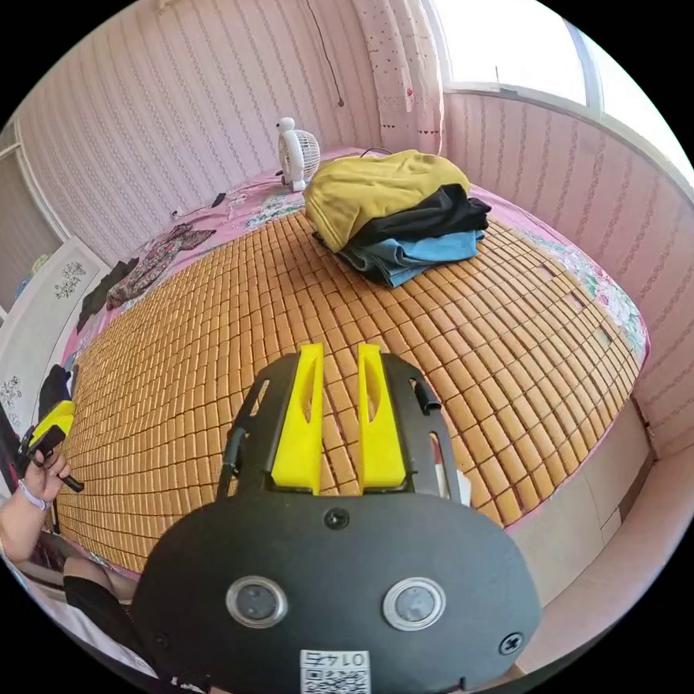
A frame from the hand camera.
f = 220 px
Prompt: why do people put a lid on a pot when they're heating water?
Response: the lid traps heat and steam, so the water boils faster.

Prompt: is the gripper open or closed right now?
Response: it's open, with a gap between its two fingers.

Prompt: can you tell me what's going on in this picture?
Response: a gripper is held over a bed covered with a tan tiled mat, with a stack of clothes towards the far side. a small fan stands behind the stack, and more clothes lie along the left edge. someone's hand is holding another yellow and black tool at the left, and the walls are pink and striped.

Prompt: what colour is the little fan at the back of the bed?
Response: the fan is white.

Prompt: Need depth of the black garment at column 432, row 215 from the camera. Give it in millimeters.
Response: It's about 270 mm away.

Prompt: I want to know how far the blue garment at column 419, row 255 is from the camera. Give it in millimeters.
Response: Roughly 283 mm from the viewpoint.

Prompt: Could you estimate how far the yellow long sleeve shirt at column 380, row 188 is from the camera, in millimeters?
Response: The depth is 290 mm.

Prompt: How distant is the yellow long sleeve shirt at column 380, row 188 from the blue garment at column 419, row 255, in millimeters?
Response: Looks like 128 mm.

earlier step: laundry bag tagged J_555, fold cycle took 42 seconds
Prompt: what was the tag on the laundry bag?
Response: J_555

